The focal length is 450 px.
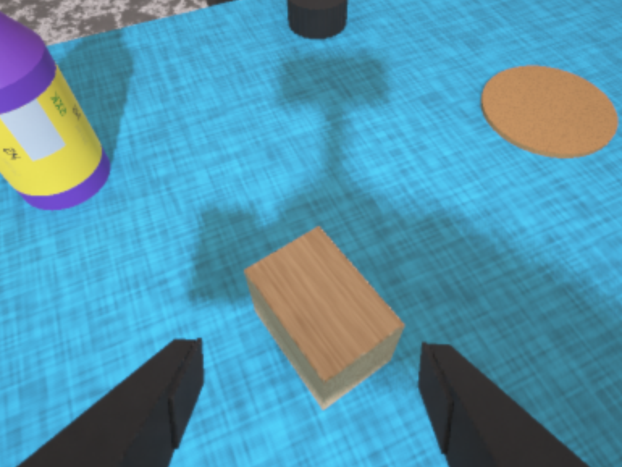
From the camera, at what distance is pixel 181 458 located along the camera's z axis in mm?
208

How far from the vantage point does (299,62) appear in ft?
1.206

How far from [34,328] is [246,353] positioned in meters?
0.115

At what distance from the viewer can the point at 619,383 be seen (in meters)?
0.224

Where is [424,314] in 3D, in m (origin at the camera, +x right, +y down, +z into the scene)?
(0.061, 0.044, 0.245)

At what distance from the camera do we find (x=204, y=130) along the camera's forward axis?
12.82 inches

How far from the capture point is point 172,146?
0.317 m

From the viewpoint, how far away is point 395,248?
26.9cm

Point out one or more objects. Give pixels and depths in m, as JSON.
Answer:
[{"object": "coaster", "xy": [548, 112], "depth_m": 0.326}, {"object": "cap", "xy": [317, 7], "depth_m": 0.364}, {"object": "block", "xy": [323, 315], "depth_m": 0.194}, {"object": "bottle", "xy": [2, 88], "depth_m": 0.216}]

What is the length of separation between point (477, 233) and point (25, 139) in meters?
0.259

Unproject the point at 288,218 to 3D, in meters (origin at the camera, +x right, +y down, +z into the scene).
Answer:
(-0.014, -0.009, 0.281)

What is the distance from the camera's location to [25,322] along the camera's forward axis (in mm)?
246

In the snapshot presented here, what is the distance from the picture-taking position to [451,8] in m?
0.408
